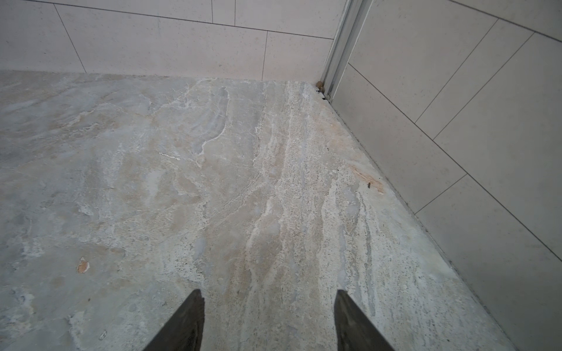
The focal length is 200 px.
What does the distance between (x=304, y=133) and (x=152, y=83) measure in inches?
10.83

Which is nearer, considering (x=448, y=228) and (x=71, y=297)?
(x=71, y=297)

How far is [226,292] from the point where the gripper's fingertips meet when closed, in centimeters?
8.8

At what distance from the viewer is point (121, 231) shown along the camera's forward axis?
182 mm

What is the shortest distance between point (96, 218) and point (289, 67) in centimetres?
39.8

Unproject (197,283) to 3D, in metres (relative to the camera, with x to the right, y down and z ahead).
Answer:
(-0.066, 0.081, 0.165)

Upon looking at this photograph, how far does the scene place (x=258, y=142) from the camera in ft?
0.95

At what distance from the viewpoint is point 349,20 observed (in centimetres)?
36.9

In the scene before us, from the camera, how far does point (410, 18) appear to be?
279 mm

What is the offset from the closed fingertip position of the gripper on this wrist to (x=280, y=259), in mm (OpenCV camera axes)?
(3, 20, 92)

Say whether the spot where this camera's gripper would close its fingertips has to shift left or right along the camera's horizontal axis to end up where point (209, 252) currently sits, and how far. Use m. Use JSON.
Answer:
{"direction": "left", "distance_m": 0.062}

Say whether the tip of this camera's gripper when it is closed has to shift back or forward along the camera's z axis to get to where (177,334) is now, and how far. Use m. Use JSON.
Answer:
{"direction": "back", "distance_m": 0.026}

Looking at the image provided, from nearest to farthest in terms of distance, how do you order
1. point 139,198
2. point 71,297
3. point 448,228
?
1. point 71,297
2. point 139,198
3. point 448,228

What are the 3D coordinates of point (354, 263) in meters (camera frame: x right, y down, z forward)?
(0.077, 0.077, 0.194)

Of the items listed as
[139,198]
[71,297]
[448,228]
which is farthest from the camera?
[448,228]

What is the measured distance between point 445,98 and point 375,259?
8.36 inches

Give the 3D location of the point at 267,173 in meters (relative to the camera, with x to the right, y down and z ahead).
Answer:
(-0.011, -0.007, 0.252)

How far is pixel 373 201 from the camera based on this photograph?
0.25m

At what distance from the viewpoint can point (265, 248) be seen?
0.19 meters

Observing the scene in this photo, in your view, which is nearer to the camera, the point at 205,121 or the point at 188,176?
the point at 188,176

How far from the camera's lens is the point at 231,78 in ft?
1.30

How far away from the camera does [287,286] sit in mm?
172

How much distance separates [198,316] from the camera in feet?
0.28

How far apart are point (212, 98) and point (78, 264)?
0.893 ft

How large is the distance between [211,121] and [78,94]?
196 mm

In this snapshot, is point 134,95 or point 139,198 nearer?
point 139,198

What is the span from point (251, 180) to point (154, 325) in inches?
5.95
